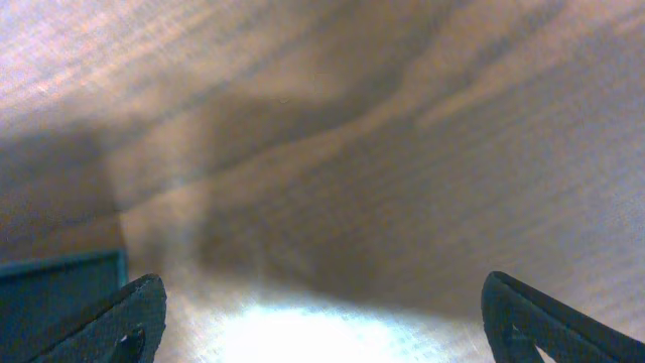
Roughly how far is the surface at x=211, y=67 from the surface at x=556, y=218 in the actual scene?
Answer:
14.3 centimetres.
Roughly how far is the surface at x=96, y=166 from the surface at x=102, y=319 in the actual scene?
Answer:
8.7 centimetres.
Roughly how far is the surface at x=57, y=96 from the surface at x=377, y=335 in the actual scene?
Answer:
16.5 centimetres.
